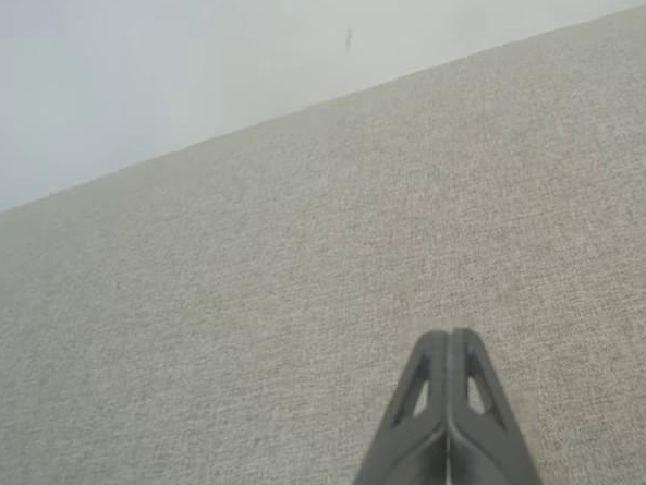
Depth reading at pixel <269, 262>, in inches? Return JSON. -> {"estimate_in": 10.0}
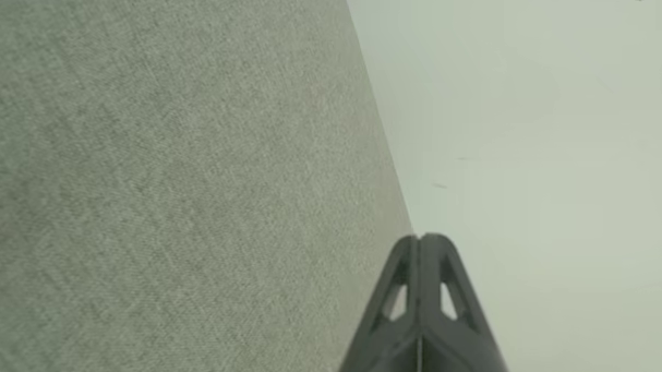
Depth reading at pixel <20, 297>, in inches? Return JSON. -> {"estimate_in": 6.2}
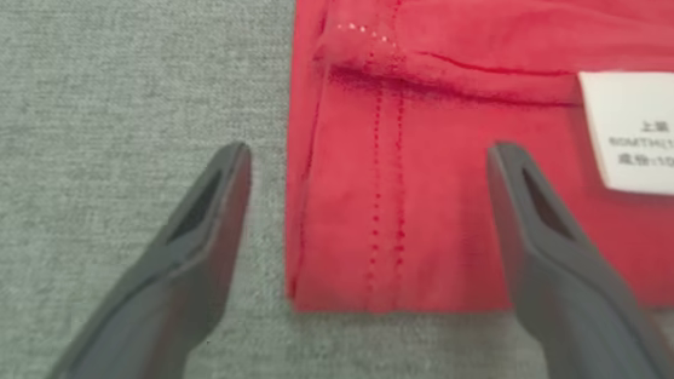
Depth reading at pixel <543, 252>, in inches? Return JSON. -> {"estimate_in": 3.3}
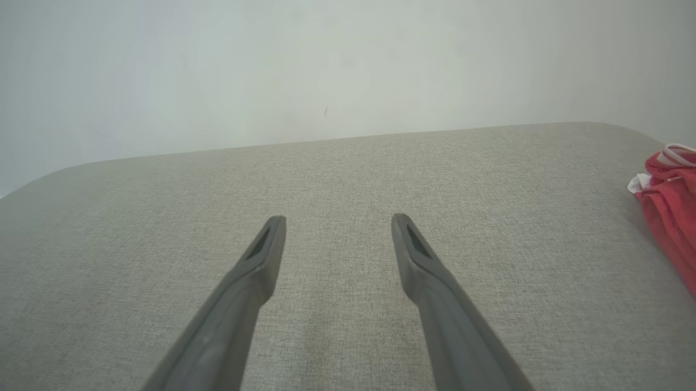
Depth reading at pixel <96, 177>, in inches? Return JSON. -> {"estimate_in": 15.2}
